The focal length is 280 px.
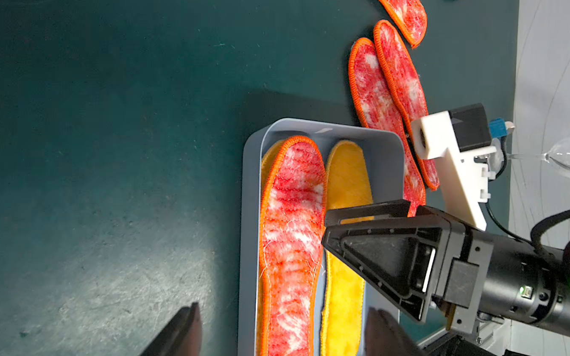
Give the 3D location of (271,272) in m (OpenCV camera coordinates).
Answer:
(-0.011, 0.072, 0.237)

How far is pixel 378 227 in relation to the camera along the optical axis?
20.2 centimetres

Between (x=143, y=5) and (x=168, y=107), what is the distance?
0.214 ft

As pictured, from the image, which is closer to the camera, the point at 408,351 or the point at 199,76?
the point at 408,351

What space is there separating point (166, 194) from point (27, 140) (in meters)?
0.083

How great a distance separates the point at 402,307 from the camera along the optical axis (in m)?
0.194

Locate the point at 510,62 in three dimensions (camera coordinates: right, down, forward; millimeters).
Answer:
(482, -232, 598)

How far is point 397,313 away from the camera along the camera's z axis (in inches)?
12.73

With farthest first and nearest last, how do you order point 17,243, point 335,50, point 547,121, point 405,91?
point 547,121 > point 405,91 > point 335,50 > point 17,243

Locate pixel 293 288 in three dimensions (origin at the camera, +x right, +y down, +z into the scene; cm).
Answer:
(0.8, 8.9, 25.3)

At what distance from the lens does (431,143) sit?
20.3cm

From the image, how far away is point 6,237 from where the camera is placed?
0.161 m

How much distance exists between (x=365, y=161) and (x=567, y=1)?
636 mm

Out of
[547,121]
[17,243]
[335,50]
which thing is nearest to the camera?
[17,243]

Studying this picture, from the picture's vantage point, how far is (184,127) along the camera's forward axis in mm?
213

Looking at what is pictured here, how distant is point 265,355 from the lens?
9.66 inches

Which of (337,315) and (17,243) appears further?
(337,315)

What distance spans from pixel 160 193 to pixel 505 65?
27.66 inches

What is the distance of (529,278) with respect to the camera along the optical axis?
0.636ft

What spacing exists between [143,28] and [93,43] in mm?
33

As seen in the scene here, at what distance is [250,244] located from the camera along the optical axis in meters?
0.225

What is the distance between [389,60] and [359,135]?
10.1 cm

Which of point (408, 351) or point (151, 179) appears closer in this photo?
point (408, 351)
